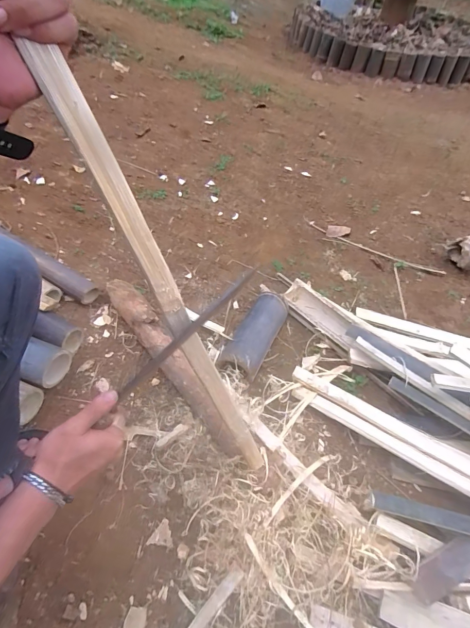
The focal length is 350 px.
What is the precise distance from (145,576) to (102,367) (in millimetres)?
391

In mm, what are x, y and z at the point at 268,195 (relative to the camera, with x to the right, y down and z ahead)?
(127, -445, 1279)

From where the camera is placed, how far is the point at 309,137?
63.11 inches

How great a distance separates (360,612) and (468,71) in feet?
9.02

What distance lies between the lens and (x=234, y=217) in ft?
3.92

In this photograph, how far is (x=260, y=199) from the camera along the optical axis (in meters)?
1.26

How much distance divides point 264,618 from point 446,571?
291 millimetres

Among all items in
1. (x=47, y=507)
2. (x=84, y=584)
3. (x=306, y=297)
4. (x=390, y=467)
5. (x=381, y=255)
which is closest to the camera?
(x=47, y=507)

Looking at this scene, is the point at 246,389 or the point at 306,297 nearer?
the point at 246,389

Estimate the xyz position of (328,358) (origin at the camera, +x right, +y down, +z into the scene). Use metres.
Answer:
(0.228, 0.106, 0.863)

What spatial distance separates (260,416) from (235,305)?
307 millimetres

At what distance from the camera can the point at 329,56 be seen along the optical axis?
231.7 centimetres

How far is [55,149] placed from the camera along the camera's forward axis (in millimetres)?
1319

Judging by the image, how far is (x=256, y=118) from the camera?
5.438 feet

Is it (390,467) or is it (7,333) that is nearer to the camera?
(7,333)

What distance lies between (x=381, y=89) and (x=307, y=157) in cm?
107.9

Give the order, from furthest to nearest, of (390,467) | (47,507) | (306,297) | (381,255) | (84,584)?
(381,255) → (306,297) → (390,467) → (84,584) → (47,507)

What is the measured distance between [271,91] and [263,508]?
2018 millimetres

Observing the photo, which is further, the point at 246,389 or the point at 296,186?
the point at 296,186

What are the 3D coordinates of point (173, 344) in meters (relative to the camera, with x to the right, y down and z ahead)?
(-0.072, 0.035, 0.411)

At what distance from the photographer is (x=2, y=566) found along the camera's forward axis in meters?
0.32

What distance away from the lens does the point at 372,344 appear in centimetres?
83.1

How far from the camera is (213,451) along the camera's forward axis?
2.292 feet
